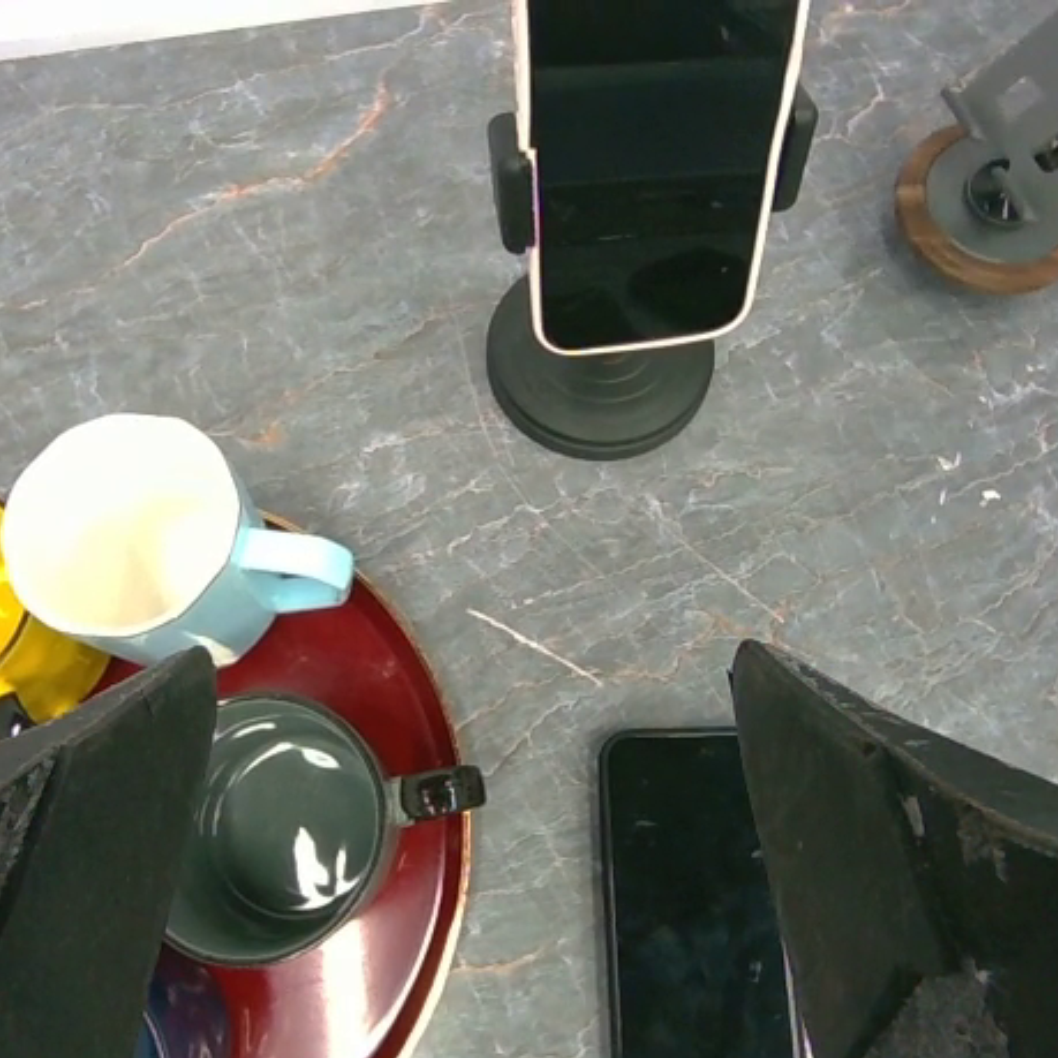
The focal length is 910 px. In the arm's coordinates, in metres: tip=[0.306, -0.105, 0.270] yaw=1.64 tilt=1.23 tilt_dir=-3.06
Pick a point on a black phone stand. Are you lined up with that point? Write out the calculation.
Black phone stand: pixel (605, 404)
Going straight down, the gripper lands at: (490, 787)
Gap right in the picture ≈ 0.054 m
Gap up in the picture ≈ 0.181 m
Picture right, in the arm's axes = (cos(yaw), sin(yaw)) = (cos(1.64), sin(1.64)) = (-0.069, 0.998)
Picture up, in the arm's axes = (-sin(yaw), cos(yaw)) = (-0.998, -0.069)
Move = gap right × picture right + gap up × picture up = 0.054 × (-0.069, 0.998) + 0.181 × (-0.998, -0.069) = (-0.184, 0.041) m
New position = tip + move = (0.306, -0.105) + (-0.184, 0.041) = (0.122, -0.064) m
Length of the move = √((-0.184)² + 0.041²) = 0.189 m
Lined up (within 0.02 m)? 0.189 ≥ 0.02, so no
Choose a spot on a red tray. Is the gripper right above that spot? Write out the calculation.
Red tray: pixel (323, 1024)
Going straight down, the gripper lands at: (490, 787)
Gap right in the picture ≈ -0.068 m
Gap up in the picture ≈ -0.086 m
Picture right, in the arm's axes = (cos(yaw), sin(yaw)) = (cos(1.64), sin(1.64)) = (-0.069, 0.998)
Picture up, in the arm's axes = (-sin(yaw), cos(yaw)) = (-0.998, -0.069)
Move = gap right × picture right + gap up × picture up = -0.068 × (-0.069, 0.998) + (-0.086) × (-0.998, -0.069) = (0.091, -0.062) m
New position = tip + move = (0.306, -0.105) + (0.091, -0.062) = (0.397, -0.167) m
Length of the move = √(0.091² + (-0.062)²) = 0.110 m
Lined up (within 0.02 m)? 0.110 ≥ 0.02, so no
